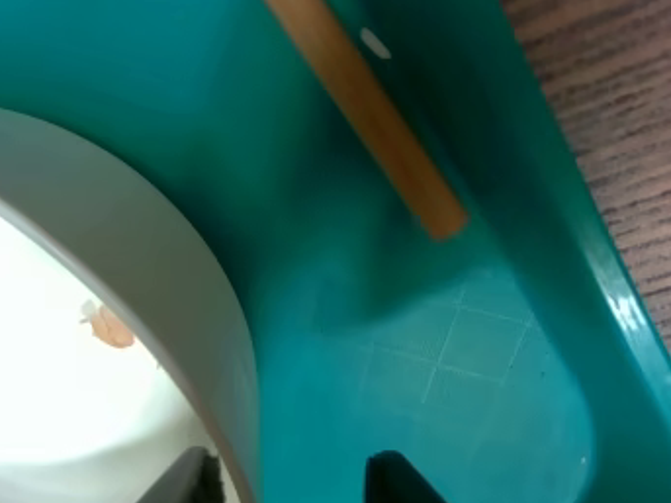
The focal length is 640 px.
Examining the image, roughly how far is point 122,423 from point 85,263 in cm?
7.5

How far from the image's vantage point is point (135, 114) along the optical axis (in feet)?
0.345

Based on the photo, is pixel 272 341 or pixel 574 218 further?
pixel 272 341

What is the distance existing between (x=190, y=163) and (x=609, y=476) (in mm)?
97

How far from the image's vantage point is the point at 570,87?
0.101 m

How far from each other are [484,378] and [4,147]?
3.50 inches

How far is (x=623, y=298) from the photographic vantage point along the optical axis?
0.095 metres

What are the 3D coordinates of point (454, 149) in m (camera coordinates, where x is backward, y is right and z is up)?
(-0.101, 0.018, 0.016)

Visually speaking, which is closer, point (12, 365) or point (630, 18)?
point (630, 18)

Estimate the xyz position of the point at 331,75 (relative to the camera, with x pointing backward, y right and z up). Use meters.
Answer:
(-0.097, -0.001, 0.027)

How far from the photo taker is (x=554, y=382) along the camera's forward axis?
4.66 inches

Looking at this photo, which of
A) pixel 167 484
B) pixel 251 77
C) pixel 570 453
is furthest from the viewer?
pixel 570 453

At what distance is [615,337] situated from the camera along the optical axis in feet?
0.328

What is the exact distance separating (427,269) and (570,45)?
42 millimetres

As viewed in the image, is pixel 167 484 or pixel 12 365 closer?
pixel 167 484

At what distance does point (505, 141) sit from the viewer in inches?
3.63

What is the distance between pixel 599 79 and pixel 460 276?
38 mm

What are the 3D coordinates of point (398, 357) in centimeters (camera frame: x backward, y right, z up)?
(-12.0, 1.1, -2.0)

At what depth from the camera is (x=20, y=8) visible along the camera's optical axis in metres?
0.100

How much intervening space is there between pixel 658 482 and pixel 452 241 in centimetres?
5.5

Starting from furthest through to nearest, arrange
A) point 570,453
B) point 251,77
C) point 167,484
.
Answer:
point 570,453
point 251,77
point 167,484

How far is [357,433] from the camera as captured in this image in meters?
0.128

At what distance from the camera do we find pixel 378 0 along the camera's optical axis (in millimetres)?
93
